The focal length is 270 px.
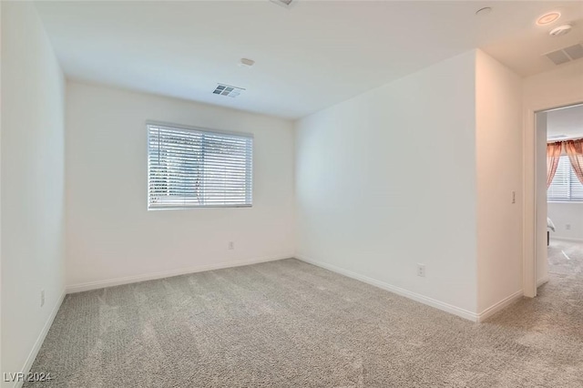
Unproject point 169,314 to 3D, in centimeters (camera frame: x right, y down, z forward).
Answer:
(-118, 117, 263)

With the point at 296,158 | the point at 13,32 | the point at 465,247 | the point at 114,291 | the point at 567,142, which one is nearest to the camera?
the point at 13,32

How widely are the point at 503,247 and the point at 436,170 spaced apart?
1.05 m

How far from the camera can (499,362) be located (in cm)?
188

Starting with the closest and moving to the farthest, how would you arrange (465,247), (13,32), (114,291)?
1. (13,32)
2. (465,247)
3. (114,291)

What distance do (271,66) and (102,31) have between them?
149 centimetres

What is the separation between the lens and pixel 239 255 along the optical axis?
4.43 metres

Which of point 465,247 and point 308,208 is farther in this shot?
point 308,208

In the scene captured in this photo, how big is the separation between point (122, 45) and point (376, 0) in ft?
7.14

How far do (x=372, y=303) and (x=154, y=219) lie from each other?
2.98m

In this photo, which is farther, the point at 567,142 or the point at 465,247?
the point at 567,142

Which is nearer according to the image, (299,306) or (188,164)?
(299,306)

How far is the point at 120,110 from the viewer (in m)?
3.53

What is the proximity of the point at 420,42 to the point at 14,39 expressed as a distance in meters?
2.90

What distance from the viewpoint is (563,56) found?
2.55 m

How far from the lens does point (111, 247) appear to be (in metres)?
3.46

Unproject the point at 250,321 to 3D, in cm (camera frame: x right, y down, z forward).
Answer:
(-37, 117, 251)

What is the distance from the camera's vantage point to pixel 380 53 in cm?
258

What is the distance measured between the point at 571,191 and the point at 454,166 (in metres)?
6.70

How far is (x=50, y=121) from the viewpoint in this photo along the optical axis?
247 centimetres

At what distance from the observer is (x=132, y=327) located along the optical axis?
7.80ft

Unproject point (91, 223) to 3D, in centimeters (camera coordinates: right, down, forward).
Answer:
(-246, 36, 335)

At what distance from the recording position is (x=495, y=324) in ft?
7.94
